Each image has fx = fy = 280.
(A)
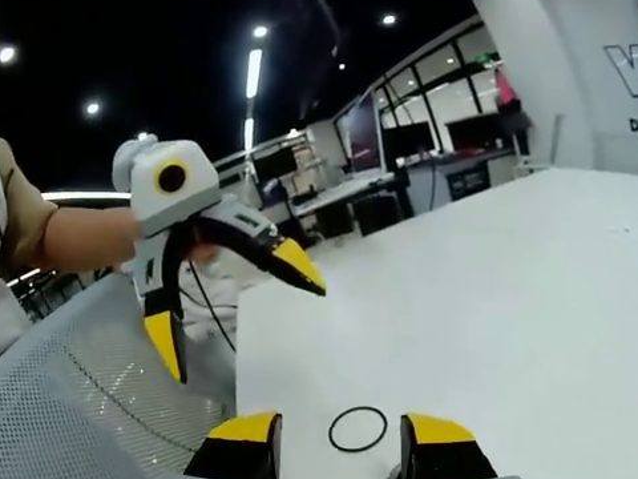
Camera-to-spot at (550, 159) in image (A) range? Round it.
1.5 m
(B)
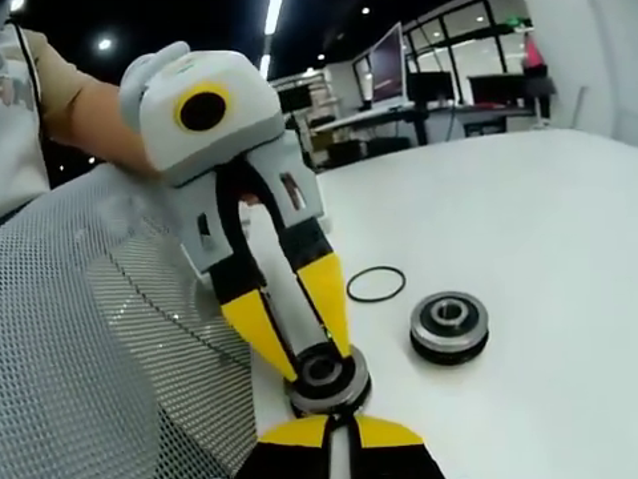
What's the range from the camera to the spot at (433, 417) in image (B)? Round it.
0.1 m
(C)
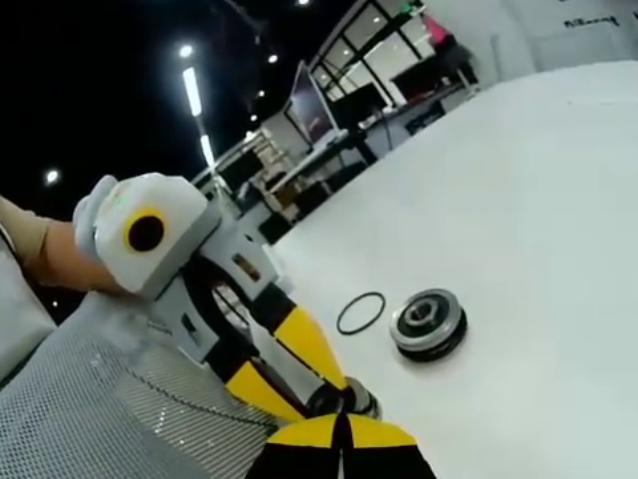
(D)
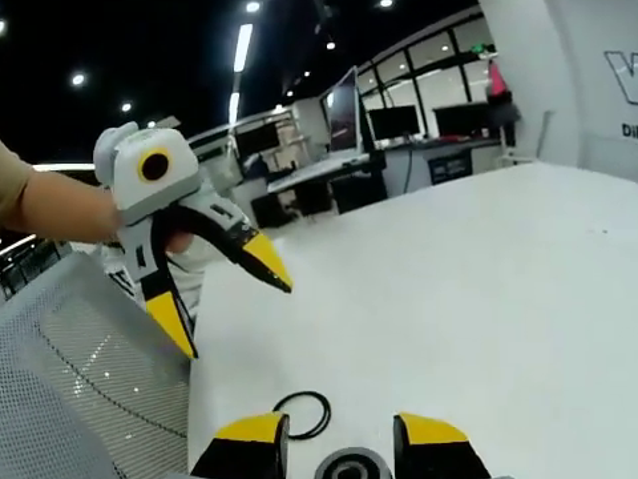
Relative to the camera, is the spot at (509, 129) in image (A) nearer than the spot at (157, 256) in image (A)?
no
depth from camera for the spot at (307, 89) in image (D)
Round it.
4.3 m
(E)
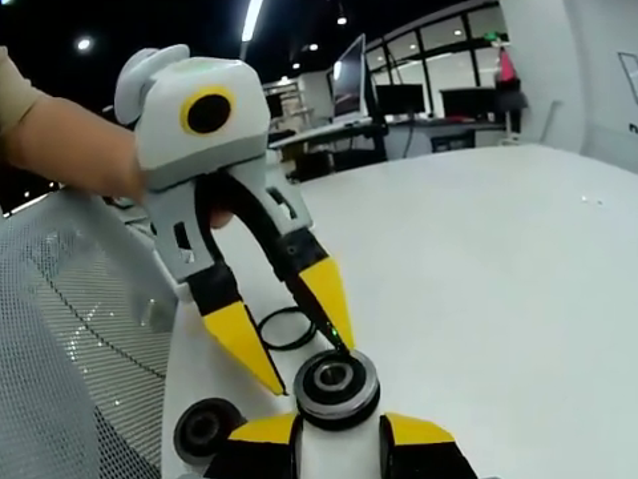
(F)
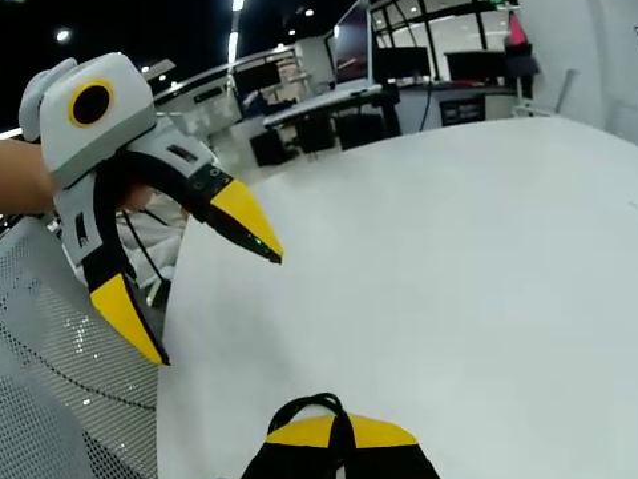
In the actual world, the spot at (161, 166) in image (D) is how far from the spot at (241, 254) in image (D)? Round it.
0.1 m
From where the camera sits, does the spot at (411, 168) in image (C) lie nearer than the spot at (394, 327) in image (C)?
no
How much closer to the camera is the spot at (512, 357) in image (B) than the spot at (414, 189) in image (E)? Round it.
0.3 m
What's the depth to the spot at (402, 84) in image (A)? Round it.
3.6 m
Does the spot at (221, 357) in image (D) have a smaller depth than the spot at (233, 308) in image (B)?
no
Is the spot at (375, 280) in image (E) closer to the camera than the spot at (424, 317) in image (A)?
yes
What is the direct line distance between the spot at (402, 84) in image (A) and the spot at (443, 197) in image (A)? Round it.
2.7 m
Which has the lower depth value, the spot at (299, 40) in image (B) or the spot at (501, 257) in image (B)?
the spot at (501, 257) in image (B)
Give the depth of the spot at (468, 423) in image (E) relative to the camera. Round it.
0.1 m
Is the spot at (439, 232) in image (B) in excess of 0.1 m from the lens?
yes
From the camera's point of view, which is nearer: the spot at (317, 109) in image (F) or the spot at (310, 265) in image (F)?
the spot at (310, 265) in image (F)
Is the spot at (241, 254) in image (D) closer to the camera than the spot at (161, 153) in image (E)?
no
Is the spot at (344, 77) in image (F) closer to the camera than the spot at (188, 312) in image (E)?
no
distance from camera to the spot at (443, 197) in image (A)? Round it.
1.8 m
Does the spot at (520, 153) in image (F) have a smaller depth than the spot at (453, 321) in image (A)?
no
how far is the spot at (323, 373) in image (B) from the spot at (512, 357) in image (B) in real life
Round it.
0.1 m
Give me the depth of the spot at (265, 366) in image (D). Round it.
0.2 m
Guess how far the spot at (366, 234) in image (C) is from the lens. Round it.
0.3 m
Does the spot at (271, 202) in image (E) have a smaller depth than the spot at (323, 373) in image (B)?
no
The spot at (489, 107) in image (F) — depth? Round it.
1.6 m
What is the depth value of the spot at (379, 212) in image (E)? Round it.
0.3 m
